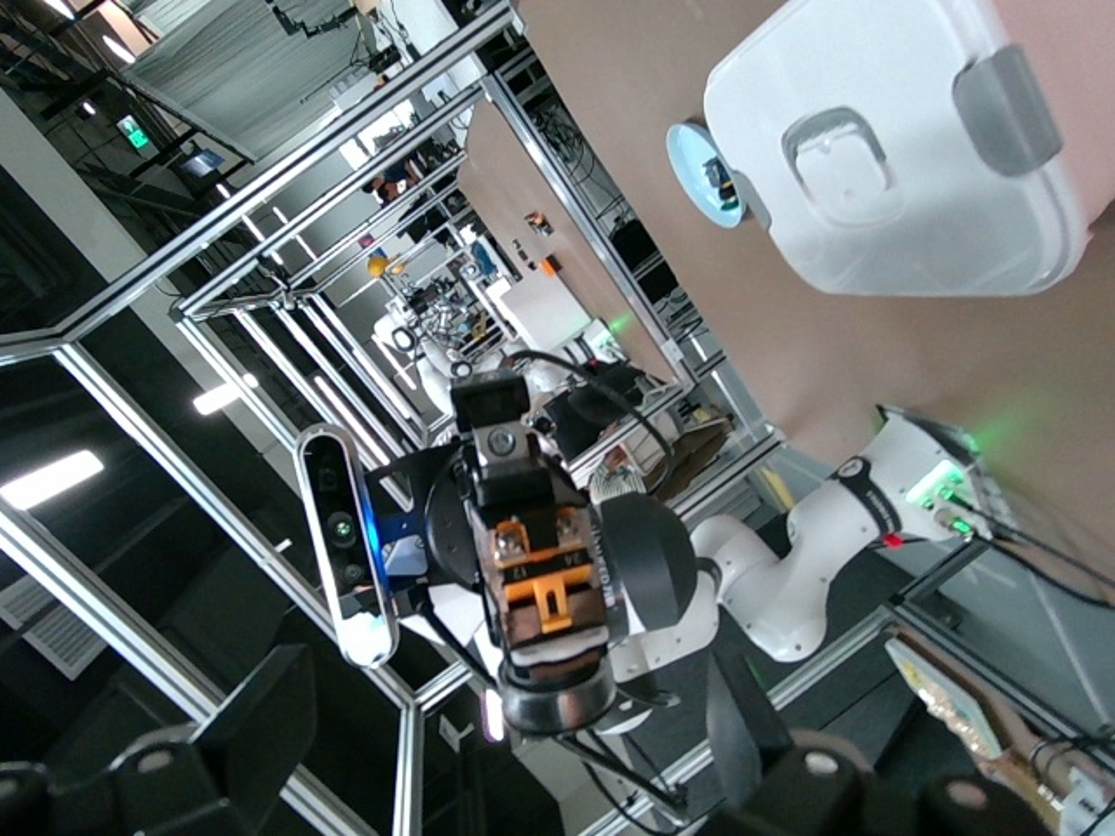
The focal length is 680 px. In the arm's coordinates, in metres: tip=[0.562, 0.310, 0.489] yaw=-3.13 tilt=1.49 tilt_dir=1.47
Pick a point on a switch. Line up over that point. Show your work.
Switch: at (553, 601)
Going straight down, the gripper lands: right of the image
Gap right in the image ≈ 0.010 m (measured parallel to the ground, though from here the point appears left of the landing spot)
Gap up in the image ≈ -0.088 m
Image right, in the arm's axes = (cos(yaw), sin(yaw)) = (cos(-3.13), sin(-3.13)) = (-1.000, -0.012)
Image up, in the arm's axes = (-sin(yaw), cos(yaw)) = (0.012, -1.000)
Move = gap right × image right + gap up × image up = 0.010 × (-1.000, -0.012) + (-0.088) × (0.012, -1.000) = (-0.011, 0.088) m
Target = tip + move = (0.562, 0.310) + (-0.011, 0.088) = (0.551, 0.398) m
Length of the move = √((-0.011)² + 0.088²) = 0.089 m
Lined up before moving (within 0.02 m)? 0.089 ≥ 0.02, so no
